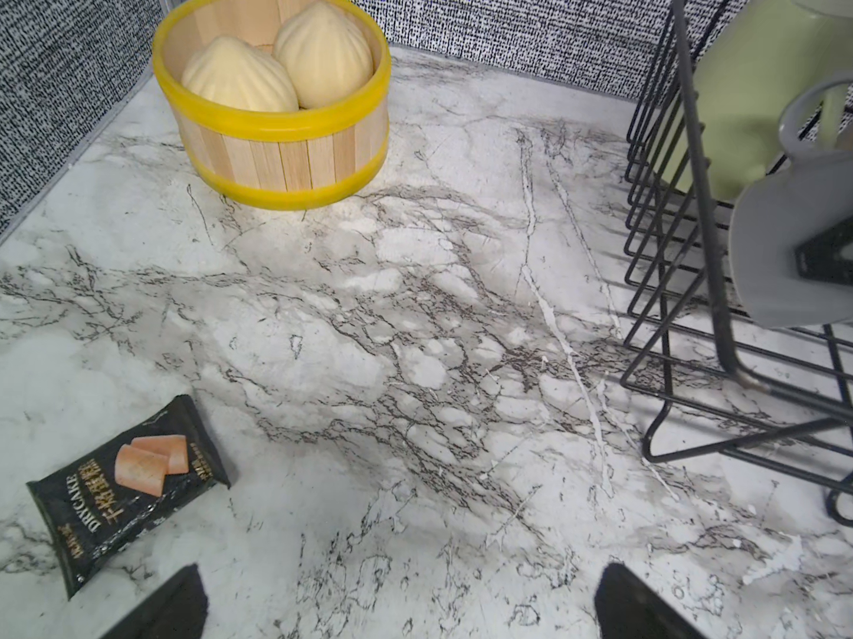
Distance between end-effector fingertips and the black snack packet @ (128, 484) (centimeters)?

14.7 centimeters

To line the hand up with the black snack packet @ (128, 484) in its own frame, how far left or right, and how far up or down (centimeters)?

12.1 centimeters left and 4.0 centimeters down

